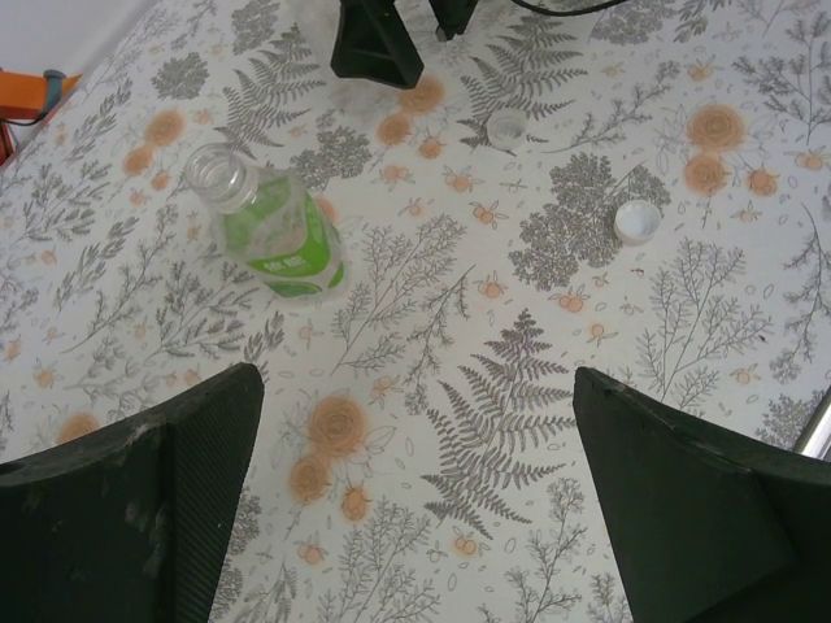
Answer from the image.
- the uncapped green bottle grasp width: 6.4 cm
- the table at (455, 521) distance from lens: 34.3 cm
